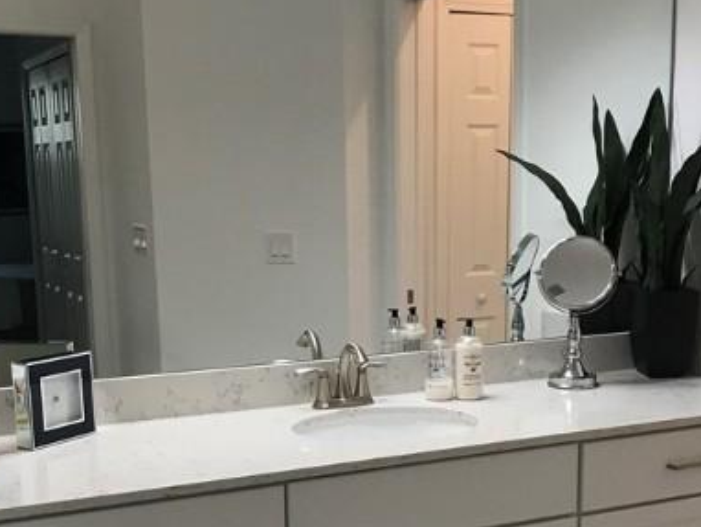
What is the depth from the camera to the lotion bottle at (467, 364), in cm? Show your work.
Opposite edges: (468, 318), (469, 401)
True size parallel to the image plane ≈ 18.9 cm
Apparent size = √((469 − 468)² + (401 − 318)²) = 83 px
Focal length ≈ 1160 px
Distance = focal length × true size ÷ apparent size = 1160 × 18.9 ÷ 83 = 264.1 cm
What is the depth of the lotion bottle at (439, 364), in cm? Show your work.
Opposite edges: (439, 317), (439, 401)
True size parallel to the image plane ≈ 19.3 cm
Apparent size = 401 − 317 = 84 px
Distance = focal length × true size ÷ apparent size = 1160 × 19.3 ÷ 84 = 266.5 cm
